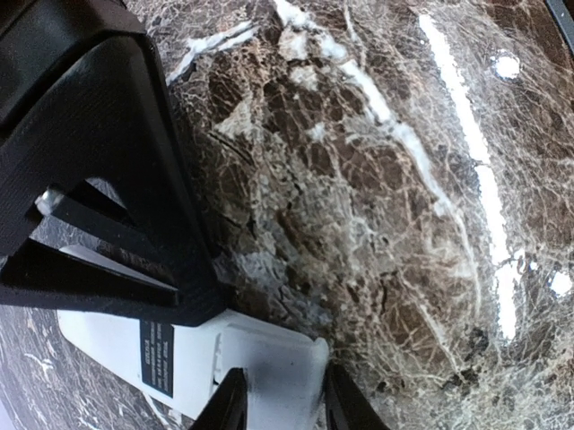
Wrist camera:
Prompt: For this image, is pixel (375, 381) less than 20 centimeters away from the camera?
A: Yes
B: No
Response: A: Yes

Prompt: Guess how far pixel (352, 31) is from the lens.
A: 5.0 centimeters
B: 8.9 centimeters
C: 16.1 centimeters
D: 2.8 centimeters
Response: B: 8.9 centimeters

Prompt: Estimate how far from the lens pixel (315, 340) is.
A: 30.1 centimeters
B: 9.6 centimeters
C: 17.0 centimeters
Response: B: 9.6 centimeters

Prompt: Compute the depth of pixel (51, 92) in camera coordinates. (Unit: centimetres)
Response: 3.0 centimeters.

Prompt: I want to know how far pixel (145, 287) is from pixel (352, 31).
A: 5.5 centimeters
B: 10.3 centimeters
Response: B: 10.3 centimeters

